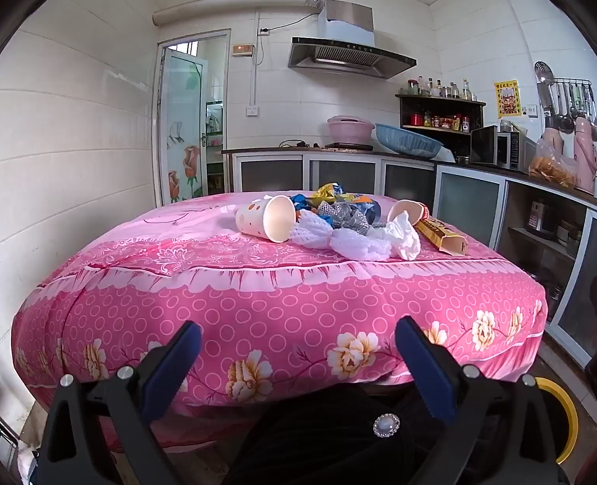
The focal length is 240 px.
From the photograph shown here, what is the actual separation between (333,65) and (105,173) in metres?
1.916

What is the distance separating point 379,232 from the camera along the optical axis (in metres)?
0.326

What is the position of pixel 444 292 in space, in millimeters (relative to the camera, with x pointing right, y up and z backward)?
(162, -53, -228)

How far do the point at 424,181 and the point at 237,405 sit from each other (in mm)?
1758

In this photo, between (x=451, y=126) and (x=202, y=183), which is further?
(x=202, y=183)

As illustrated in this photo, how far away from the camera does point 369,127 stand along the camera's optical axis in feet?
5.212

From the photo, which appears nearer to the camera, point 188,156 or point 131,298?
point 131,298

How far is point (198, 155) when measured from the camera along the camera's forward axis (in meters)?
2.285

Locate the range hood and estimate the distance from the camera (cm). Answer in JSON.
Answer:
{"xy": [349, 58], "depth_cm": 147.7}

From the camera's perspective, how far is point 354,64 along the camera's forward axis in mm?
1608

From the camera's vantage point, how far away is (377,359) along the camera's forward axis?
179 mm

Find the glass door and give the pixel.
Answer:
(185, 125)

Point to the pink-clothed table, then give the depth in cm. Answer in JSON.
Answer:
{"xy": [259, 301], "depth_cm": 21.5}

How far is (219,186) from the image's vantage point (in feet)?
8.731

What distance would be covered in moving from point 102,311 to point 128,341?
0.187 ft

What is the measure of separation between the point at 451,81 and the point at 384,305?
2566mm

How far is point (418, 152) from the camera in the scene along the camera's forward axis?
4.619 ft

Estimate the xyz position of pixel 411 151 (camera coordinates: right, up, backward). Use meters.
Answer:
(0.766, 0.623, -1.423)

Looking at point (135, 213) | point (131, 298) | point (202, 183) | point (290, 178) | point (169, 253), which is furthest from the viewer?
point (202, 183)

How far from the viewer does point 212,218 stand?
1.646ft
